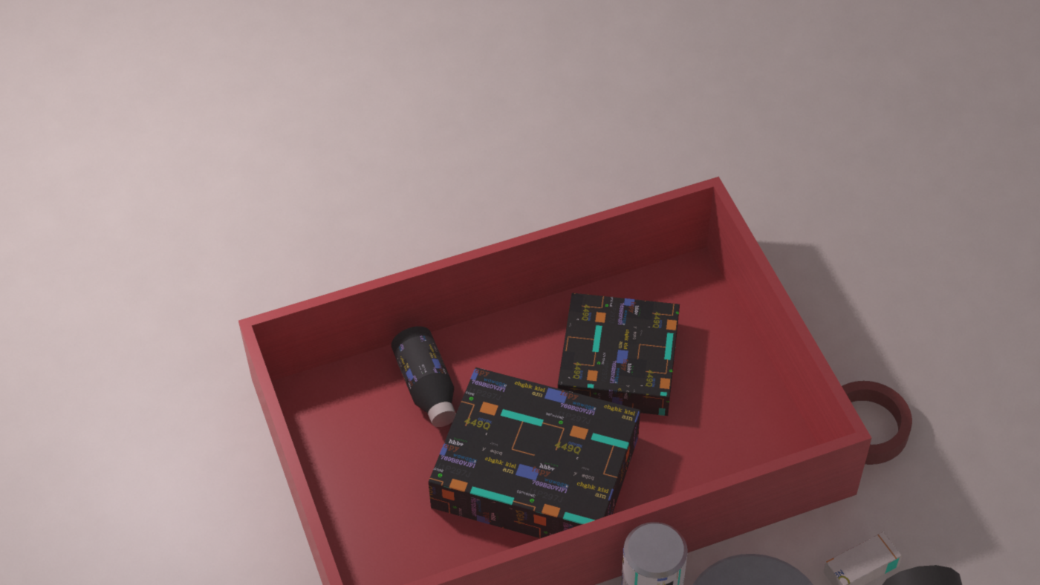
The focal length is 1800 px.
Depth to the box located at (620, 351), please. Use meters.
2.11 meters
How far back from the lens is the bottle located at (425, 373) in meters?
2.09 meters
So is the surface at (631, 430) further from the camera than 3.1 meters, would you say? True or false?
False
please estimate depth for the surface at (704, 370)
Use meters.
2.15 meters
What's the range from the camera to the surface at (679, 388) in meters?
2.13 meters
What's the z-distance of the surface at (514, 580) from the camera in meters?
1.90 meters
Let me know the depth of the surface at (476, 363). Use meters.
2.16 meters
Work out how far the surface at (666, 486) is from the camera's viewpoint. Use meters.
2.05 meters
